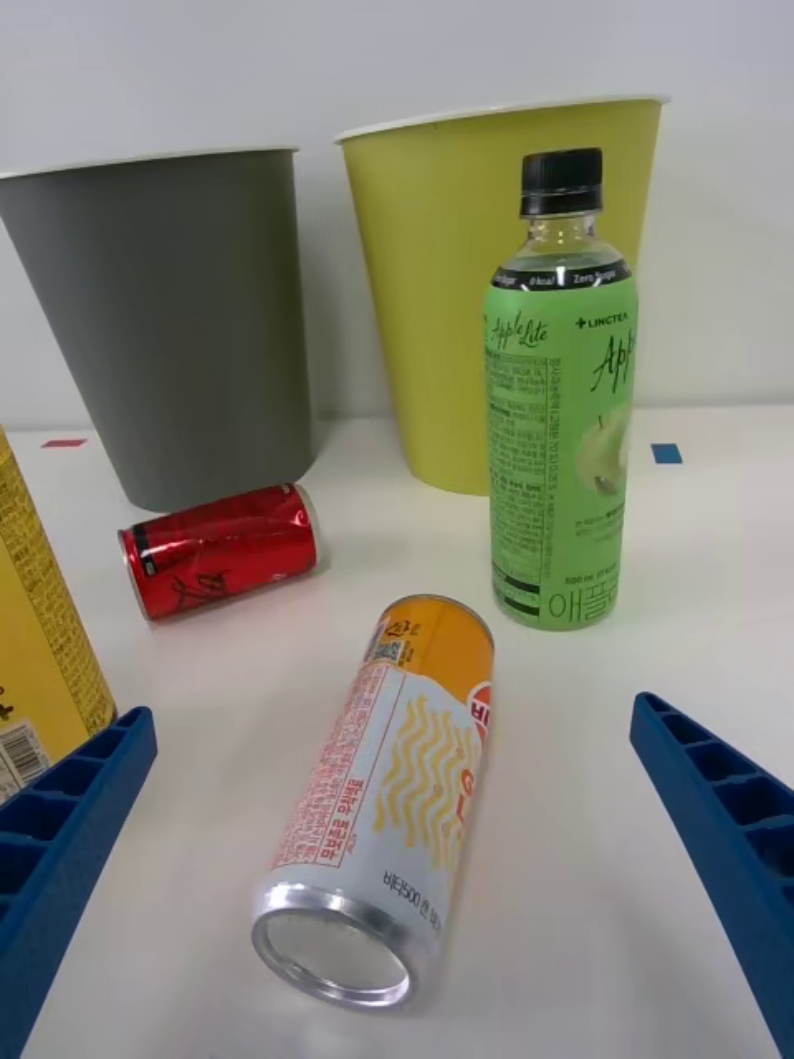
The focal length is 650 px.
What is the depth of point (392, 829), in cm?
17.9
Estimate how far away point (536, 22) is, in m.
0.449
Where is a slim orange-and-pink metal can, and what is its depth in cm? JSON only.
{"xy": [391, 793], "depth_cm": 18.8}
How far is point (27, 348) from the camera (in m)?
0.659
